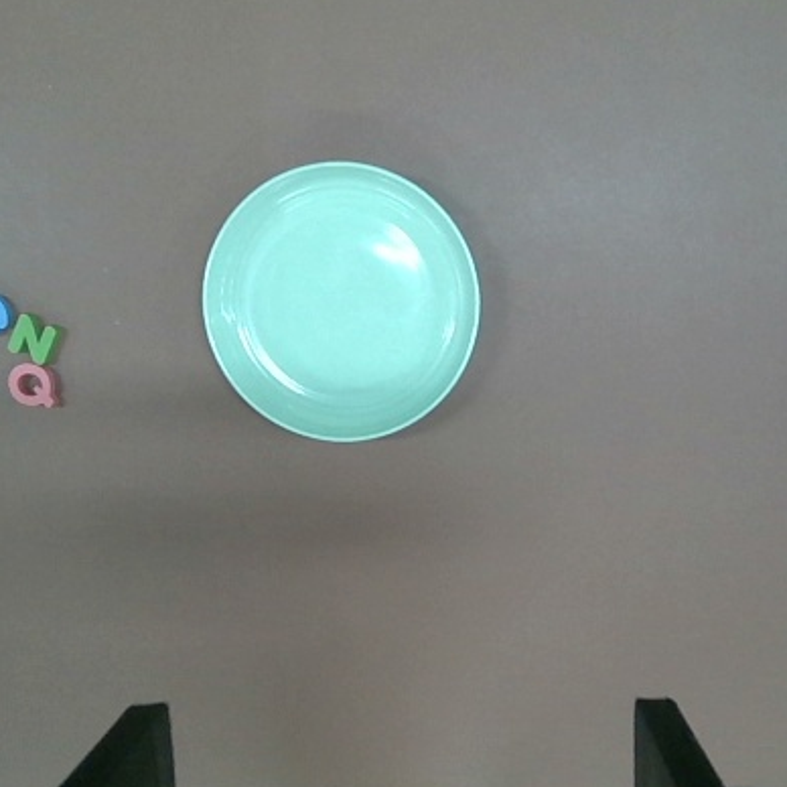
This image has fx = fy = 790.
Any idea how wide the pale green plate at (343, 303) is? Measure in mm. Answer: ~199 mm.
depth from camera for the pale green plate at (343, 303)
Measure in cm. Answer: ~58.3 cm.
